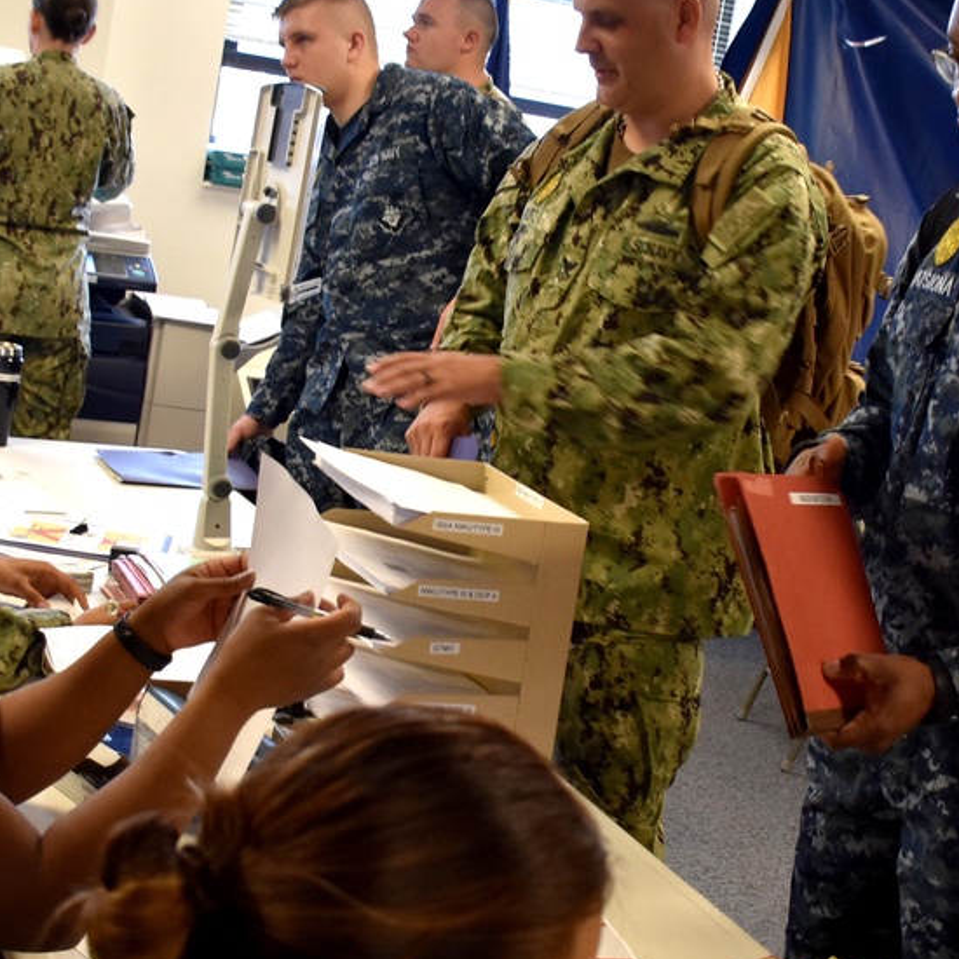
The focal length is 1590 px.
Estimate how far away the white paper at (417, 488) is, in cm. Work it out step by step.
Edges: (312, 454), (513, 513)
Real size ~ 22.2 cm
Size in the image = sqrt((513 - 312)**2 + (513 - 454)**2) = 209 px
Depth = focal length * real size / size in the image = 1590 * 22.2 / 209 = 168.9 cm
